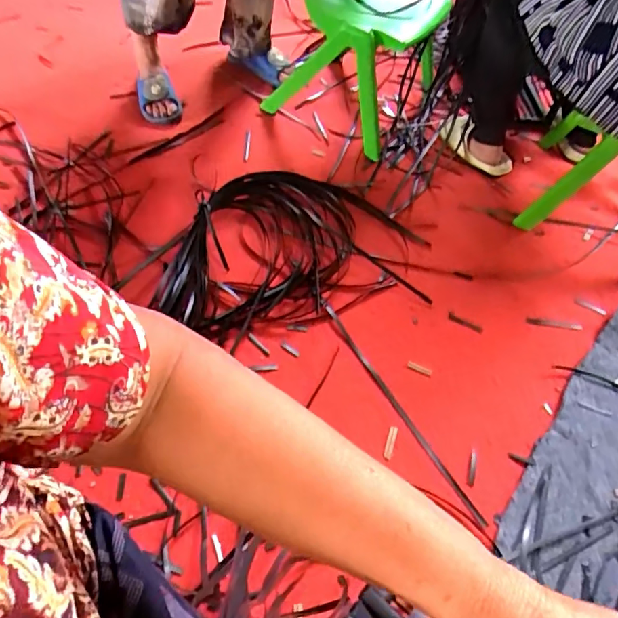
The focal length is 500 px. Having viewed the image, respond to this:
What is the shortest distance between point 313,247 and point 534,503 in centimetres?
60.0

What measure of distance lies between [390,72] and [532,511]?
48.02 inches

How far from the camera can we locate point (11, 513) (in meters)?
0.22

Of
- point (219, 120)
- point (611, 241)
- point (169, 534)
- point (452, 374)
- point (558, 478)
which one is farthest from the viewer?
point (219, 120)

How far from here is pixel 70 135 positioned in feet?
3.92

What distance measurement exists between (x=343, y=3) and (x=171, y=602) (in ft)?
4.00

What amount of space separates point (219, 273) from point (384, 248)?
34.2 cm

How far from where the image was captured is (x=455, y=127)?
4.092ft

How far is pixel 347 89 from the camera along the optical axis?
141.8 centimetres

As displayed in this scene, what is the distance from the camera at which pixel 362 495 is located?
258mm

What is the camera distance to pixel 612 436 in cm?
84.8

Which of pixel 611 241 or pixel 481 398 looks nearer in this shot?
pixel 481 398

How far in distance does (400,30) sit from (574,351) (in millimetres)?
780

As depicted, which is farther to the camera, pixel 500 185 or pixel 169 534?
pixel 500 185

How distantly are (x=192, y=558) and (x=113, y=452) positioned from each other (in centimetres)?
48.6

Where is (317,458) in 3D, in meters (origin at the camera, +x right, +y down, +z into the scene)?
(0.004, 0.080, 0.266)

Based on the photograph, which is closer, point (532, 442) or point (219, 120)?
point (532, 442)

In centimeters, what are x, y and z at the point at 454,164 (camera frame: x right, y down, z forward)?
(35.4, -35.3, 123.1)

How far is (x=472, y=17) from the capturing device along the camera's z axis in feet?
4.23

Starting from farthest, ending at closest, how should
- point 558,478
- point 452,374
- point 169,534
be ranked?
point 452,374 > point 558,478 > point 169,534

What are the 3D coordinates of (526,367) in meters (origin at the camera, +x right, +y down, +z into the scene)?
(0.393, 0.106, 0.911)

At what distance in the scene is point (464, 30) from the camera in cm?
132.7

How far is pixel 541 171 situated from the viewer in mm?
1224
